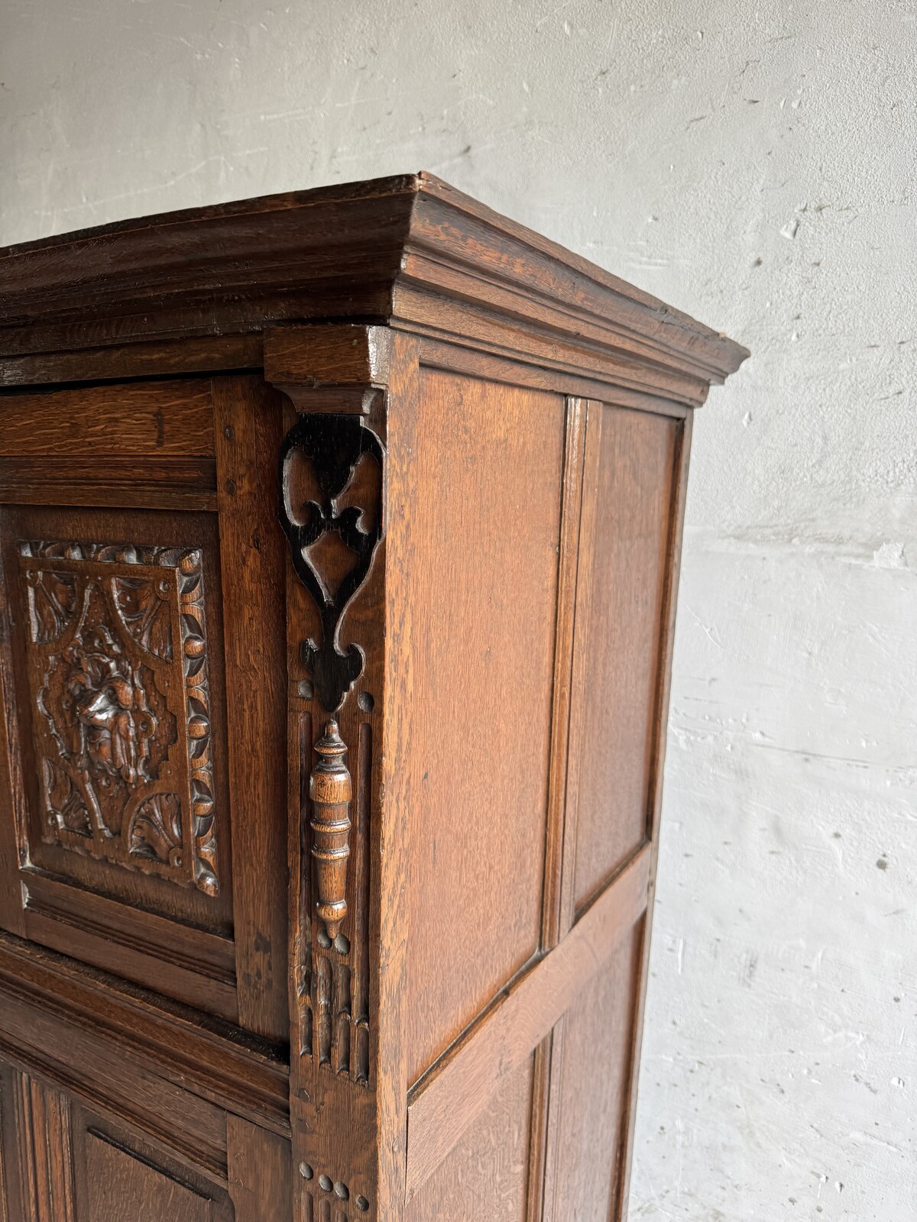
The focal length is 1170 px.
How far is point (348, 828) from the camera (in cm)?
75.4
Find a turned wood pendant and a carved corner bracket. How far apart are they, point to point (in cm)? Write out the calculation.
Turned wood pendant: at (332, 829), depth: about 75.0 cm
Carved corner bracket: at (334, 464), depth: about 72.6 cm
Offset in the image plane: about 23.0 cm
Depth offset = 75.0 - 72.6 = 2.4 cm
Total distance = sqrt(offset in the image plane^2 + depth offset^2) = sqrt(23.0^2 + 2.4^2) = 23.1 cm
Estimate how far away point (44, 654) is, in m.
0.92
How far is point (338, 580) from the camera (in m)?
0.74
